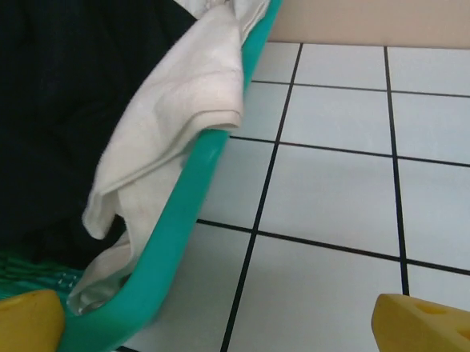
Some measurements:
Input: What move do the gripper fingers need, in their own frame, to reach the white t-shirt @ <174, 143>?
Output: Left: 0.7 in, up: 1.1 in and forward: 2.7 in
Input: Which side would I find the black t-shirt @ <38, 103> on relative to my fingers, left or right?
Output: Left
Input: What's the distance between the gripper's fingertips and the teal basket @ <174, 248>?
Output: 1.0 in
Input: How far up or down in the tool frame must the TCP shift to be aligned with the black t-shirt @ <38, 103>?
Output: Up: 1.4 in
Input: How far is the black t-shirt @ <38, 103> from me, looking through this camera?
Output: 7.5 in
